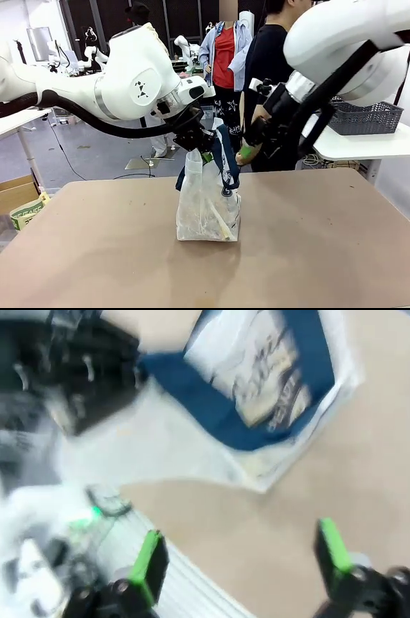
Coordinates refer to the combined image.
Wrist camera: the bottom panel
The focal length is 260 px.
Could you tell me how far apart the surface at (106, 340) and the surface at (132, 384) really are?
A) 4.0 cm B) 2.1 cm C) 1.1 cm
A
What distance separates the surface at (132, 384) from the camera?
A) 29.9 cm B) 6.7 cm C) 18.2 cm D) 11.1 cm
C
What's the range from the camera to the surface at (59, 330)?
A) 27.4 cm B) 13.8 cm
B
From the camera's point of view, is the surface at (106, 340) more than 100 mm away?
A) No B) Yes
B
